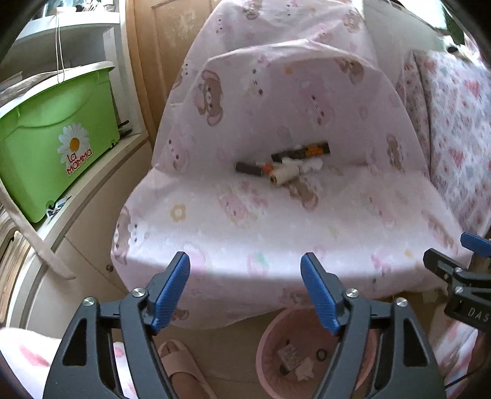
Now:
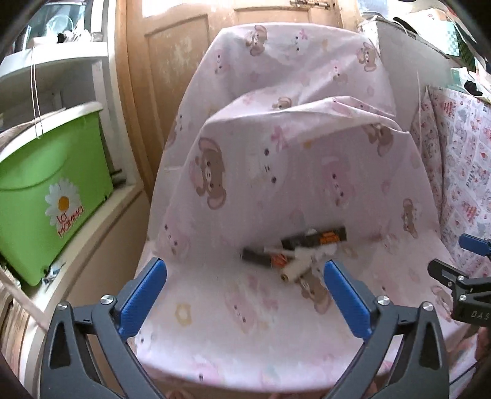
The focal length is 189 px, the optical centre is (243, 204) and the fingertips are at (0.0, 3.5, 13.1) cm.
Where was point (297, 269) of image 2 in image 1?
[285, 173]
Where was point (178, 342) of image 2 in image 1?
[170, 236]
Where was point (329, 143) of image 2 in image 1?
[307, 71]
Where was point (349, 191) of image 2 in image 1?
[329, 112]
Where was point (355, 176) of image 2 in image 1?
[333, 99]
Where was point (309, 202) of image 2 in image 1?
[293, 119]
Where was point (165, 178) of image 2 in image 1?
[171, 110]
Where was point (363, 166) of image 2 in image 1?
[339, 91]
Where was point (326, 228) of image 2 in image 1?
[311, 143]
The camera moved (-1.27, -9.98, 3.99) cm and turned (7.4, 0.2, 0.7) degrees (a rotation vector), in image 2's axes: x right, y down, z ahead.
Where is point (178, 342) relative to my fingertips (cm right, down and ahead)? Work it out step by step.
Match in image 1: (170, 236)
Lens distortion: too large to triangulate
Estimated depth ≈ 17.5 cm
Right of the camera ≈ -8.1 cm
Down from the camera ≈ 16.9 cm
From the fingertips = (right, down, depth) − fingertips = (-8.1, 16.9, 17.5) − (0.0, 3.5, 13.1) = (-8.1, 13.4, 4.4) cm
Between the fingers? no
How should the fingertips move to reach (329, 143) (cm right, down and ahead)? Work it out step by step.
Match in image 1: (307, 71)
Lens distortion: too large to triangulate
Estimated depth ≈ 20.6 cm
Right of the camera ≈ 10.5 cm
Down from the camera ≈ -7.5 cm
From the fingertips = (right, down, depth) − fingertips = (10.5, -7.5, 20.6) − (0.0, 3.5, 13.1) = (10.5, -11.0, 7.5) cm
Between the fingers? no
